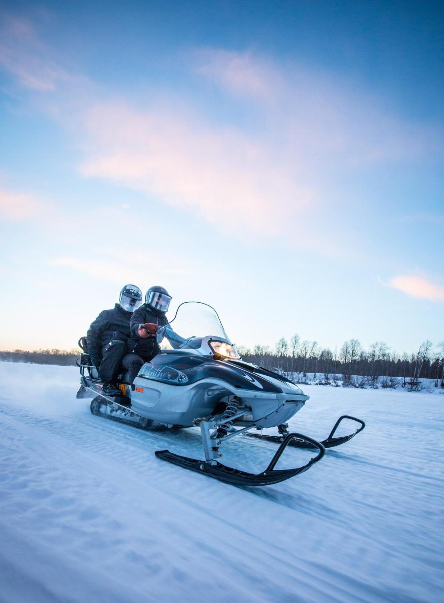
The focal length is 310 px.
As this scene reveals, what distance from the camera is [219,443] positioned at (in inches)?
111

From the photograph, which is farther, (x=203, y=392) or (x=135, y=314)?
(x=135, y=314)

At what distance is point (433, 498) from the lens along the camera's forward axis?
250 centimetres

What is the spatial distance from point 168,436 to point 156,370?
991 mm

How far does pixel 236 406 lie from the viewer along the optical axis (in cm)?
309

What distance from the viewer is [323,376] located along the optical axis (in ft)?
161

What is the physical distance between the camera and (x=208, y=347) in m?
3.45

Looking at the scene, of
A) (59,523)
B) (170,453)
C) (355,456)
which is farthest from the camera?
(355,456)

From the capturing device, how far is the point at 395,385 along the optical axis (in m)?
36.6

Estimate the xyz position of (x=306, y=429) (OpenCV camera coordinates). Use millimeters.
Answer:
(1348, 2031, 4980)

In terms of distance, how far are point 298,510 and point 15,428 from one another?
10.5 ft

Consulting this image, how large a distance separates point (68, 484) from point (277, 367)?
171ft

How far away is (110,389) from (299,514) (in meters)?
3.36

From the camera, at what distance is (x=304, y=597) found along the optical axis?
1.29m

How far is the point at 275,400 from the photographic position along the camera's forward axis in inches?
112

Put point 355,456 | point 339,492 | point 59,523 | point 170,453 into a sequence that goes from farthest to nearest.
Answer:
point 355,456, point 170,453, point 339,492, point 59,523

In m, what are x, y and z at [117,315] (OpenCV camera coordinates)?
(-1.81, 0.25, 5.46)

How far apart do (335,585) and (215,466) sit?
1.36 metres

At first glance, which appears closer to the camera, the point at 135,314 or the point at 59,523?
the point at 59,523

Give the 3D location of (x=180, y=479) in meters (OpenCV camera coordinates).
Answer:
(-0.33, 1.40, 2.46)

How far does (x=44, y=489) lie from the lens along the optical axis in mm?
1999

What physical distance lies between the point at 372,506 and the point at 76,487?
6.81 feet

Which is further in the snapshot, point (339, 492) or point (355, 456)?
point (355, 456)
